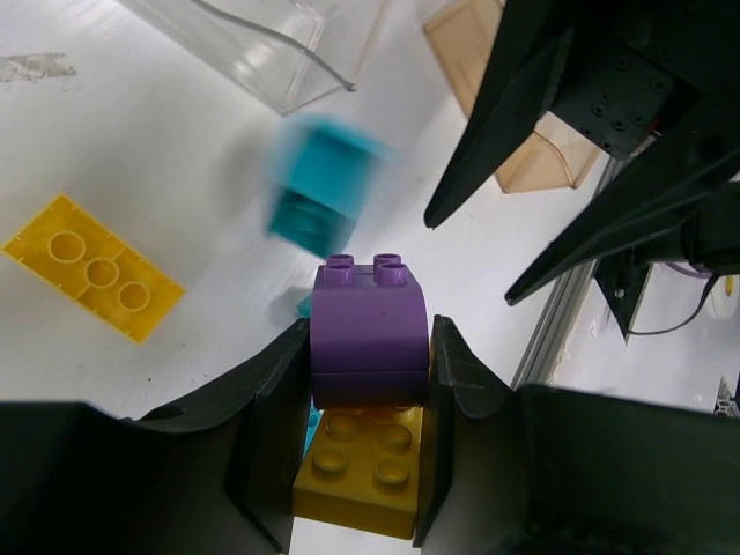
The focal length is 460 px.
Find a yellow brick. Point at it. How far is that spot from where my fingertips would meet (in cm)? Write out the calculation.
Where the fingertips would meet: pixel (351, 332), depth ≈ 14.9 cm
Yellow brick: pixel (65, 245), depth ≈ 18.0 cm
Ahead = object depth - fingertip depth = 18.0 - 14.9 = 3.1 cm
Right of the fingertips ≈ -11.6 cm
Down from the fingertips ≈ -3.1 cm
Distance = √(ahead² + right² + down²) = √(3.1² + (-11.6)² + (-3.1)²) = 12.4 cm
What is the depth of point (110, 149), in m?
0.207
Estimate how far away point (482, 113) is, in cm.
16.3
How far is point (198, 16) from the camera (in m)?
0.231
